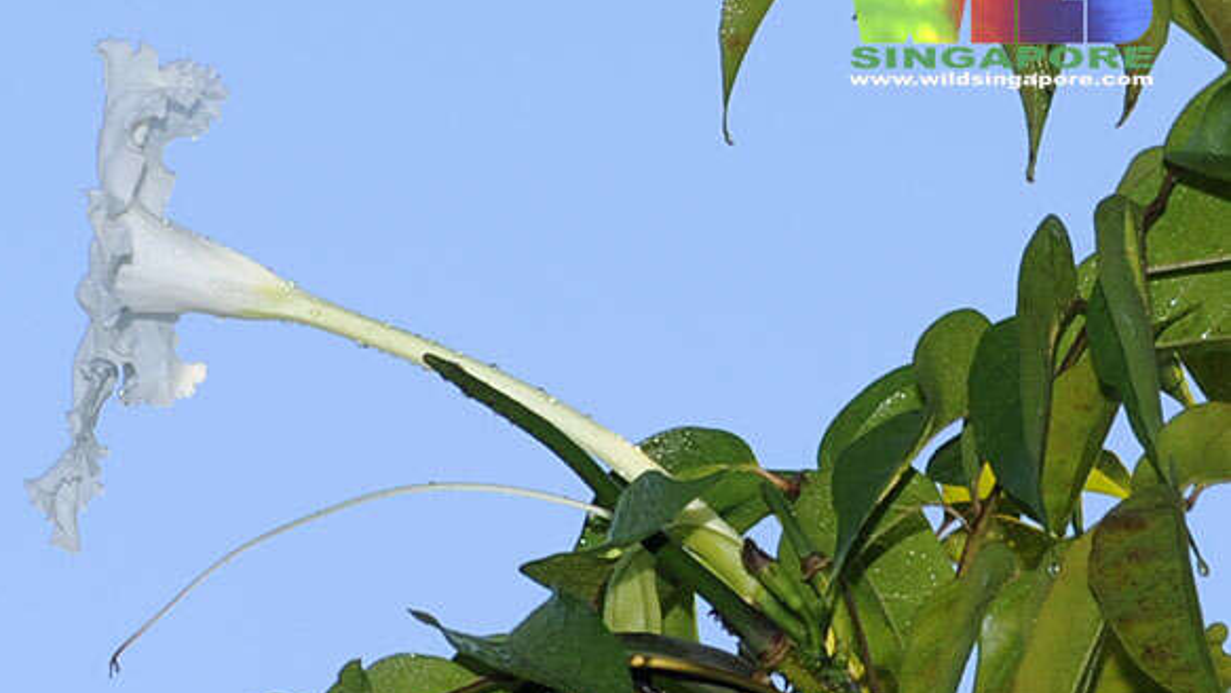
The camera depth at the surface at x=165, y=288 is 63.3 cm.
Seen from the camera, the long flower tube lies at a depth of 62.9 cm.
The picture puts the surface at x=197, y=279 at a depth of 63.3 cm.
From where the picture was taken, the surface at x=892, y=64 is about 69.3 cm away.
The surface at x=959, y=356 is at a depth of 54.2 cm.
